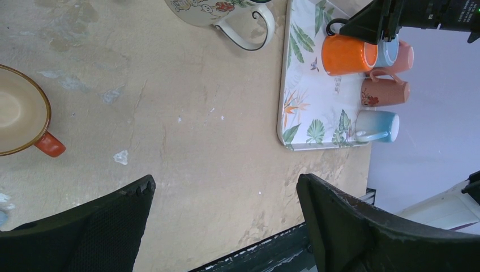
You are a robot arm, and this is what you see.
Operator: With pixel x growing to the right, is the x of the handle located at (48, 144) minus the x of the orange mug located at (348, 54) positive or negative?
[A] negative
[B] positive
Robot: A
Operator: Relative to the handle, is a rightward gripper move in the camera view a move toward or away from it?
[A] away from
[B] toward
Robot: A
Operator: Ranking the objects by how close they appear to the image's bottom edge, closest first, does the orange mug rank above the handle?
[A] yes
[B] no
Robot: B
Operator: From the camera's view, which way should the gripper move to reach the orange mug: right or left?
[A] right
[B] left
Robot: A
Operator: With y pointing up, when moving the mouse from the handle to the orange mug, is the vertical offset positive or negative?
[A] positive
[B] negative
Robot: A
